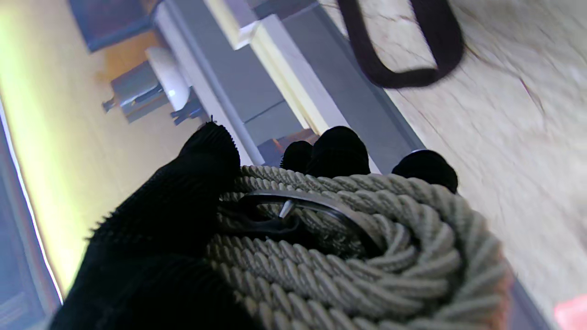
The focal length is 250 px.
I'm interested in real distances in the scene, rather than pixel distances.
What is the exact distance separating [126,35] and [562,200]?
0.690 meters

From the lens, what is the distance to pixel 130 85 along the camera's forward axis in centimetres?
46.2

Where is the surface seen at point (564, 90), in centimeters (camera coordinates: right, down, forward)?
(19.7, -5.9, 17.4)

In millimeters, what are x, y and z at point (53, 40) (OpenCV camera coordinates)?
(-476, -272, 501)

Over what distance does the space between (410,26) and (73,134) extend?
56.8 centimetres

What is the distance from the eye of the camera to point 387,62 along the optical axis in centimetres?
37.0

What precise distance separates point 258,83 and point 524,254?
1.556ft

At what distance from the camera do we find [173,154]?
427 millimetres

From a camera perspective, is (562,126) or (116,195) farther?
(116,195)

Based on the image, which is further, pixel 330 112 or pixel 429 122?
pixel 330 112

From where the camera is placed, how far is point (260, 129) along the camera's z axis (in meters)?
0.424

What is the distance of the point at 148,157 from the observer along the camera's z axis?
0.430m

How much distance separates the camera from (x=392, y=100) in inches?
16.36

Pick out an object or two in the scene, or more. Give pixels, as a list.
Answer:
- coil (358, 257)

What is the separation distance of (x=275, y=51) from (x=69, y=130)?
1.327 feet

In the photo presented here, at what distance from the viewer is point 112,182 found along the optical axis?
42.9 cm

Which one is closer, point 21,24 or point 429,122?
point 429,122

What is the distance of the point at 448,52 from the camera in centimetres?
23.1
